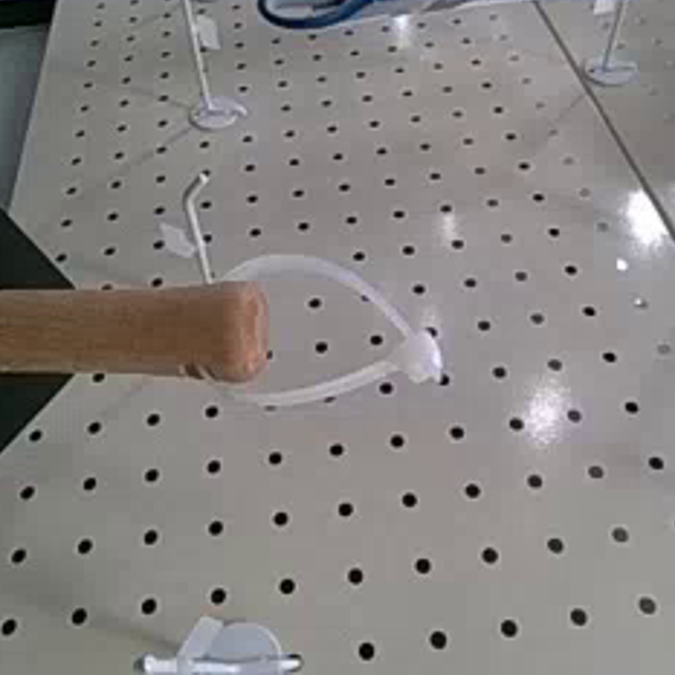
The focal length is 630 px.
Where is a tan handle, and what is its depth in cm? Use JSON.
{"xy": [189, 331], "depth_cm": 10.4}
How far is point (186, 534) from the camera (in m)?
0.275
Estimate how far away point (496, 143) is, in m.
0.411
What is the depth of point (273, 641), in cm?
24.8
